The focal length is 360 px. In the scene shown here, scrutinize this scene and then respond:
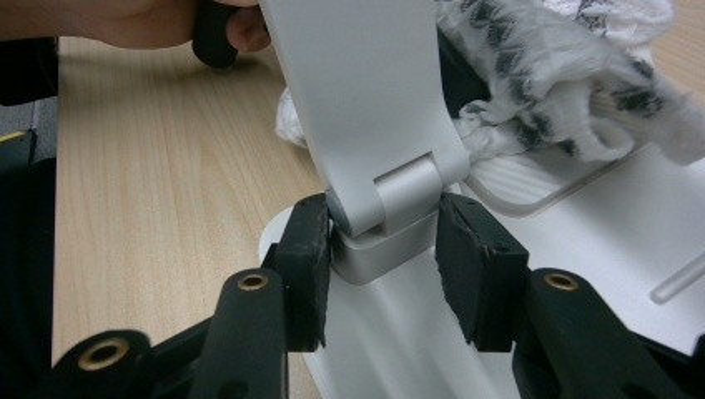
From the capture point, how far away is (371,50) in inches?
2.76

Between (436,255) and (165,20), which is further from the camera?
(165,20)

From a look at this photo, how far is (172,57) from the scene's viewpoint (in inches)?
8.89

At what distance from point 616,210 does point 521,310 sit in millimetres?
75

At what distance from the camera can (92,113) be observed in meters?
0.197

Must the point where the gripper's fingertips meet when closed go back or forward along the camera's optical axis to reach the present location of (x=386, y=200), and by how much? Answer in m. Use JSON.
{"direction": "back", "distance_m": 0.031}

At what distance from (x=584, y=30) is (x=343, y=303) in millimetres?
91

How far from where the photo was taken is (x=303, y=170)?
15.9 centimetres

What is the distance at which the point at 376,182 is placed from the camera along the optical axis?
0.268ft

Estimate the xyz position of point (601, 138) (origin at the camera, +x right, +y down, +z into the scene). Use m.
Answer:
(0.066, -0.016, 0.095)

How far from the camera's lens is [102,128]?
188 millimetres

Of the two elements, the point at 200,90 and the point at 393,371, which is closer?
the point at 393,371

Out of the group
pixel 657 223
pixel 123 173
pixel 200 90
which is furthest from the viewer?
pixel 200 90

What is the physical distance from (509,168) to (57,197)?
0.191m

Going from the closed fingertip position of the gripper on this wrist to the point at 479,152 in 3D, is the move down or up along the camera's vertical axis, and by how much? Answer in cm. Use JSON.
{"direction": "up", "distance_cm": 2.2}

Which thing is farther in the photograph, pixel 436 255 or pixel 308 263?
pixel 436 255

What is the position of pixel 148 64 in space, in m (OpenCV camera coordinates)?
(-0.126, -0.084, 0.223)

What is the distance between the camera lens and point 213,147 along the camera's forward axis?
173 millimetres

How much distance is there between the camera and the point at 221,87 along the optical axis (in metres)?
0.202

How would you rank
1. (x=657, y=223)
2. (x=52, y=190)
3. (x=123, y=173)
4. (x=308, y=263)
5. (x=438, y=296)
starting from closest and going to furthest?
(x=308, y=263), (x=438, y=296), (x=657, y=223), (x=123, y=173), (x=52, y=190)

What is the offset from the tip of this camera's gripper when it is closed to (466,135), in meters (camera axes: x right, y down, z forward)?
(0.032, -0.029, 0.017)

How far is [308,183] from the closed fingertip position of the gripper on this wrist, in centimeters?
5.2

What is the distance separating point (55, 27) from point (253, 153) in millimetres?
110

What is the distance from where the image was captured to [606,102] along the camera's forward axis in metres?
0.089

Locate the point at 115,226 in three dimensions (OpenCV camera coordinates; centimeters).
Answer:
(-9.8, 1.2, 14.9)

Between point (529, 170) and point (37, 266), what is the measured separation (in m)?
0.262

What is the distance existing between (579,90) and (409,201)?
1.98 inches
